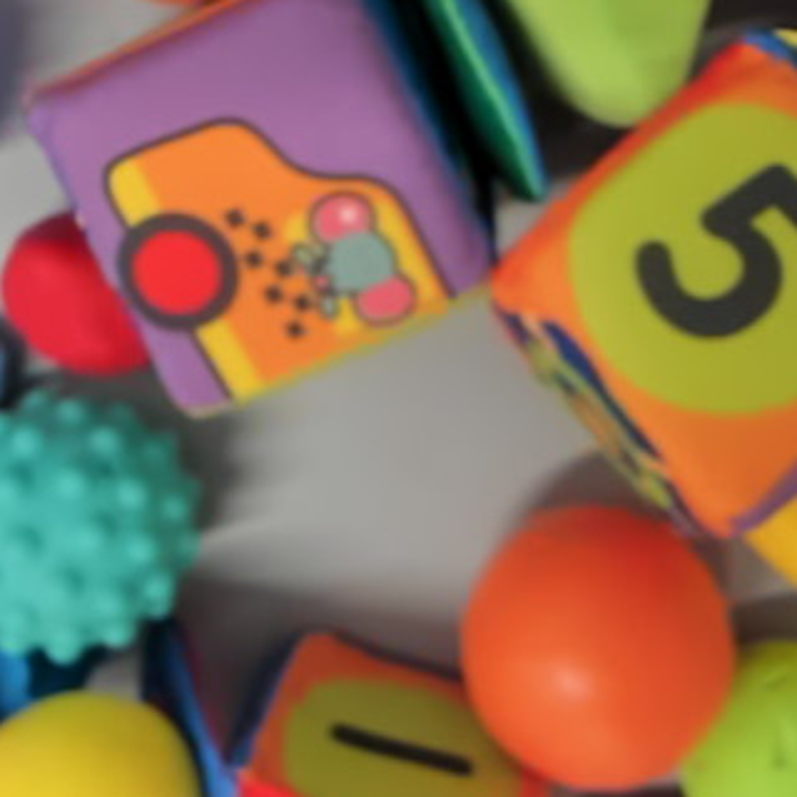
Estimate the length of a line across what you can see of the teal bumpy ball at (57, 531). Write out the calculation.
Real span ≈ 6.5 cm
Edge pixels: (3, 647), (117, 404)
Apparent span = sqrt((117 - 3)^2 + (647 - 404)^2) = 268 px
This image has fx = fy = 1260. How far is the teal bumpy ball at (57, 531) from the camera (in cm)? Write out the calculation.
Depth = focal length * real span / apparent span = 1260 * 6.5 / 268 = 30.6 cm
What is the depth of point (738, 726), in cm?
33.4
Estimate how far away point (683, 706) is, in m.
0.313
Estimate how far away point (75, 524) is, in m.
0.307
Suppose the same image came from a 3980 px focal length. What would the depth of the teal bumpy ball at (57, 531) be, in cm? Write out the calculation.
Depth = focal length * real span / apparent span = 3980 * 6.5 / 268 = 96.5 cm
